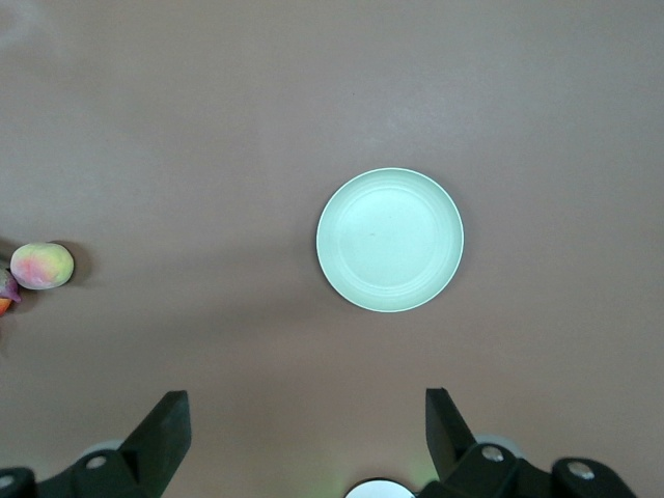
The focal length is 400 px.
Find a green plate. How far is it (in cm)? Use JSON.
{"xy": [390, 240], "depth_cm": 63.5}
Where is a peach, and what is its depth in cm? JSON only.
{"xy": [43, 265], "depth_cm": 60.7}
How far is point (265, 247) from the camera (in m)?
0.648
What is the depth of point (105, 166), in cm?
63.4
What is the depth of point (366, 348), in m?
0.674
